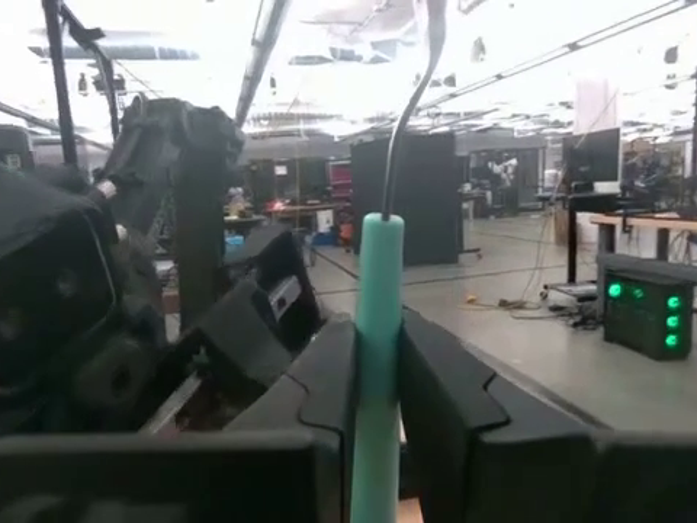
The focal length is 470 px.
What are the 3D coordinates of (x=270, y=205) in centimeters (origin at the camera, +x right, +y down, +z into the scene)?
(-87.6, -62.9, 530.1)

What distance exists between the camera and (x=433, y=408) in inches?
3.09

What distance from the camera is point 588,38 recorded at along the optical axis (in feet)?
15.691

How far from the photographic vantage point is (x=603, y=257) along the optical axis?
135.52 inches

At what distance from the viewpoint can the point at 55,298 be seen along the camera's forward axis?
0.454 feet

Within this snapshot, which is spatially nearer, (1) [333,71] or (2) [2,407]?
(2) [2,407]

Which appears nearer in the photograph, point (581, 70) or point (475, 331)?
point (475, 331)

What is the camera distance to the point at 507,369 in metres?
3.020

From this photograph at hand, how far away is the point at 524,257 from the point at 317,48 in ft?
10.445

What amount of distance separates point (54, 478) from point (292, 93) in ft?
18.108

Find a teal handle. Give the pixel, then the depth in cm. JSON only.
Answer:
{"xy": [376, 362], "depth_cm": 9.5}

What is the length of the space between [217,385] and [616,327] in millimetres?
3715

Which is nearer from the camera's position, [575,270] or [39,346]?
[39,346]

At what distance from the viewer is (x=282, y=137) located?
17.278 ft

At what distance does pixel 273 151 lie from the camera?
17.279ft

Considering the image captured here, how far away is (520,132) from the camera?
5.214 metres

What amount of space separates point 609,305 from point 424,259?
85.00 inches

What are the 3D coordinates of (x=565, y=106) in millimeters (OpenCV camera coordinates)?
(2350, -1678, 5152)
